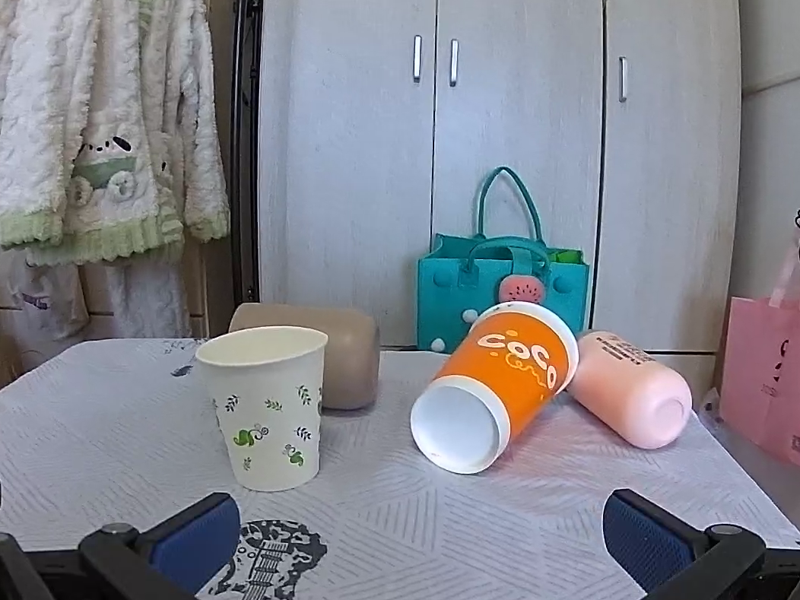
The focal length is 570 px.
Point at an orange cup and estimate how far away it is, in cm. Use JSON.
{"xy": [493, 398], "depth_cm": 31.4}
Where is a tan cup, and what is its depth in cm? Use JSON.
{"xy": [349, 364], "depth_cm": 38.7}
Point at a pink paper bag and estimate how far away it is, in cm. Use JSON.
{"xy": [782, 379], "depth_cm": 82.8}
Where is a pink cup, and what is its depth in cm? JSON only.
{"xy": [630, 398], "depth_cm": 35.5}
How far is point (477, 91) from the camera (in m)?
0.997
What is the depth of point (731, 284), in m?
1.138
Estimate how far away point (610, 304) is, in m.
1.140
